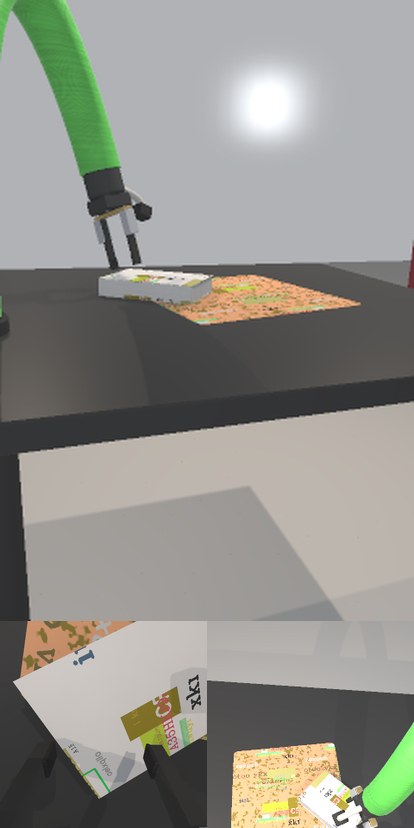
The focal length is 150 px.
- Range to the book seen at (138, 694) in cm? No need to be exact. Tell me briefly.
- The camera is separated from the book seen at (138, 694) by 11 cm.
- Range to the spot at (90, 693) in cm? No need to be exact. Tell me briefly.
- The camera is separated from the spot at (90, 693) by 10 cm.
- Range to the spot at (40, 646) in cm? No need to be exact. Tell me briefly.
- The camera is separated from the spot at (40, 646) by 11 cm.
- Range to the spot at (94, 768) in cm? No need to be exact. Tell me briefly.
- The camera is separated from the spot at (94, 768) by 12 cm.
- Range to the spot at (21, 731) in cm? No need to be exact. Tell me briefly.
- The camera is separated from the spot at (21, 731) by 12 cm.
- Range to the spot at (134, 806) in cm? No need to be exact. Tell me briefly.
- The camera is separated from the spot at (134, 806) by 21 cm.
